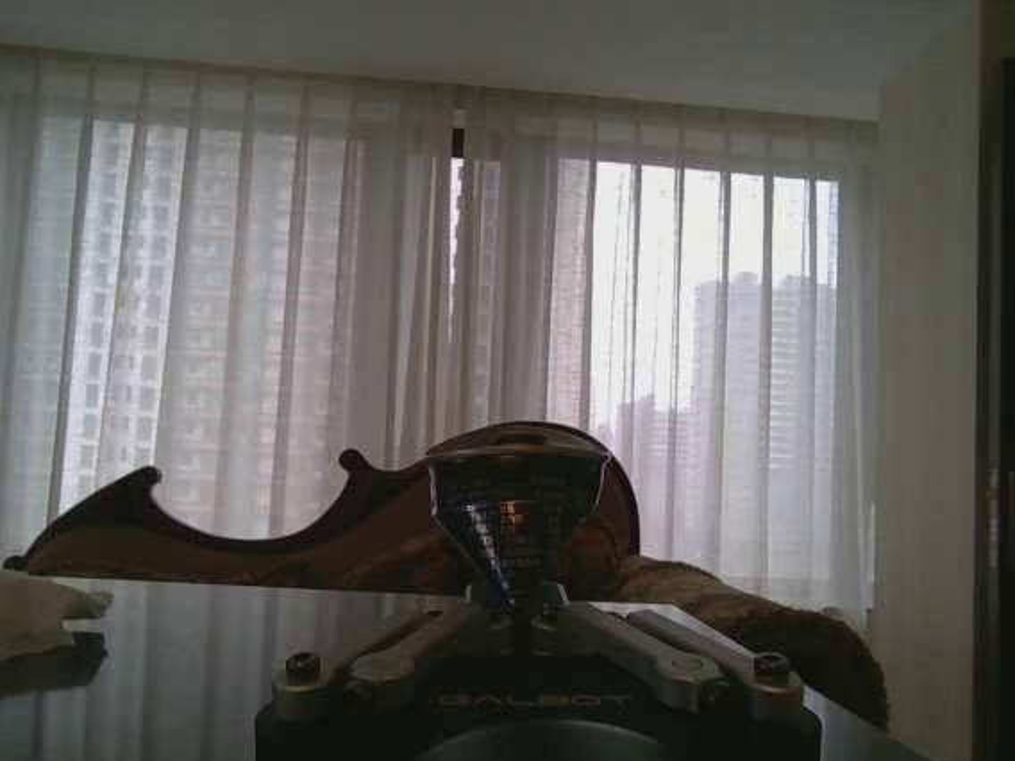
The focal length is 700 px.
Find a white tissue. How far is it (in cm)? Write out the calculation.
Location: (15, 611)
Endpoints: (25, 652), (43, 579)
Size in the image = √((43 - 25)² + (652 - 579)²) = 75 px
Physical size ≈ 4.8 cm
Depth = focal length · physical size / size in the image = 700 · 4.8 / 75 = 44.8 cm
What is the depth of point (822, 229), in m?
2.67
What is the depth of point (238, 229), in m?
2.50
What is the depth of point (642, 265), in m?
2.62
